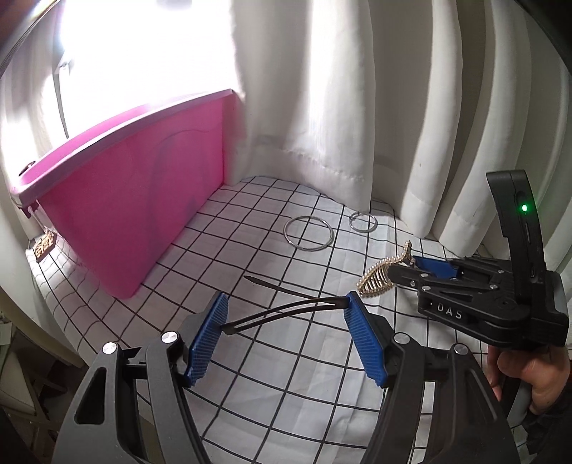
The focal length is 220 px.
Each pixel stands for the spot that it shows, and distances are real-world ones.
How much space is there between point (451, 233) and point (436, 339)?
0.179 m

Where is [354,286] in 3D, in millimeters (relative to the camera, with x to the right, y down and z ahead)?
(81, 57, 249)

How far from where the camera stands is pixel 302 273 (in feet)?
0.856

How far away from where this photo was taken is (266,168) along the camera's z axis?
0.429m

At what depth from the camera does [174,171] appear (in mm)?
249

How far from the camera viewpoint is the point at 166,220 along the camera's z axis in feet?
0.858

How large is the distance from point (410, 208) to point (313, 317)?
23.0 cm

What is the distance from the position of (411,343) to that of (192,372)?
81 millimetres

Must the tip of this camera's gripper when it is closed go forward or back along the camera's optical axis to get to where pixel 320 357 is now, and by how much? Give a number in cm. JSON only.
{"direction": "forward", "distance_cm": 5.6}

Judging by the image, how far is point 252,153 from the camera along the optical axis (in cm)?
40.0

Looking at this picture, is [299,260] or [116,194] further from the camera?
[299,260]

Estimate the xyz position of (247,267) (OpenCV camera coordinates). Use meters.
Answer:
(-0.047, 0.035, 0.267)

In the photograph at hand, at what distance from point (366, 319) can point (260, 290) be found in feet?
0.551

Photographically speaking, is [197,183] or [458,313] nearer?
[458,313]

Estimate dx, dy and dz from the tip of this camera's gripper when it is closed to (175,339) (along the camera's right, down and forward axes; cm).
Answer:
(-4.1, 0.2, -6.2)

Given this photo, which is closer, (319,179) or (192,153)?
(192,153)

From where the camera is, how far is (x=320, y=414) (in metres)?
0.145

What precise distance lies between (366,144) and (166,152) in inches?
10.19

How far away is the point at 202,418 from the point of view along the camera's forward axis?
0.134 meters

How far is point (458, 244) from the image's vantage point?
0.898ft

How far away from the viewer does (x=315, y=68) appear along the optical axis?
254 millimetres

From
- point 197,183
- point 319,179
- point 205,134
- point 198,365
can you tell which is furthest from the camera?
point 319,179

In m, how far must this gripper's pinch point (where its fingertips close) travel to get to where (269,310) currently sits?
0.091

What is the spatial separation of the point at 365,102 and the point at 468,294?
9.64 inches

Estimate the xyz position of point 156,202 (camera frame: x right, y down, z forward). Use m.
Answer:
(-0.156, -0.045, 0.230)

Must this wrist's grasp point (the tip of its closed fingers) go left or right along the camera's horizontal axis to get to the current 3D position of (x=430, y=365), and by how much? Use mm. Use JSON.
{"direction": "right", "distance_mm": 55}

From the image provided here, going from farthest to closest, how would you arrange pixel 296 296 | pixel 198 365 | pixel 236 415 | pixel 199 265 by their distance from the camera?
pixel 199 265 > pixel 296 296 > pixel 236 415 > pixel 198 365
